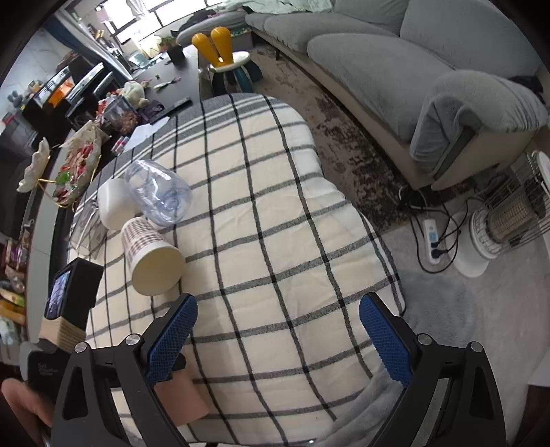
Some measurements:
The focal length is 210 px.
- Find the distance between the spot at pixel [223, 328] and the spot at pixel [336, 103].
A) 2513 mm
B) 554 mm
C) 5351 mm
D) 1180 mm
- D
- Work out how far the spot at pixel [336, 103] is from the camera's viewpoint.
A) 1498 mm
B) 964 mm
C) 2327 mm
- B
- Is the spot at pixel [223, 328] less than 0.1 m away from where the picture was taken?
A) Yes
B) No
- B
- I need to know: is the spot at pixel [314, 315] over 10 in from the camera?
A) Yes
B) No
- B
